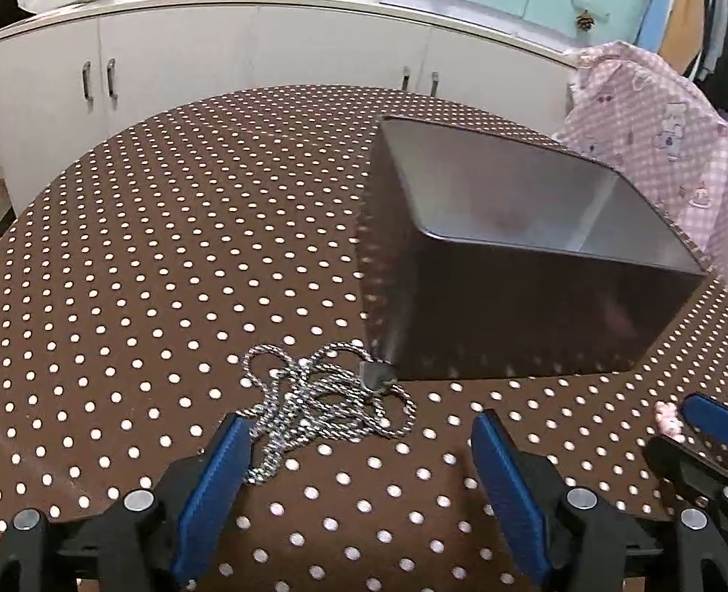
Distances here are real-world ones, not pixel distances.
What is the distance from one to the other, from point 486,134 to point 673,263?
0.11 m

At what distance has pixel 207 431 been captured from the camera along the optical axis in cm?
12.7

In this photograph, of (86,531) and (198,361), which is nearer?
(86,531)

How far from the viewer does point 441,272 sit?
11.8 centimetres

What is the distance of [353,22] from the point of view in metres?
0.75

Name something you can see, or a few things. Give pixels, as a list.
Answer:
- tangled silver rope-twist chain [322,408]

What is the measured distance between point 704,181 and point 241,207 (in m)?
0.82

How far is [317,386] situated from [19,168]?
122.1cm

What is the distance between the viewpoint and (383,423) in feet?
0.46

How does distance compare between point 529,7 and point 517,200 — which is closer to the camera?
point 517,200

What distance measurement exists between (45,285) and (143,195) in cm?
8.4

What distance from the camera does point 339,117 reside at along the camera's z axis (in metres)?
0.34

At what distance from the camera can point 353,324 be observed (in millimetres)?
172

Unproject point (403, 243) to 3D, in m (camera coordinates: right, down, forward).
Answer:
(0.012, -0.016, 0.124)

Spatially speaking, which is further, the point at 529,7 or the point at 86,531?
the point at 529,7

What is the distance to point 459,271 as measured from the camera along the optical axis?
11.8cm

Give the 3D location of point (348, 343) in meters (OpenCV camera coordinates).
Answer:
(-0.006, 0.019, 0.162)

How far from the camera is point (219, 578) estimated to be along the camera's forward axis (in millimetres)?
93
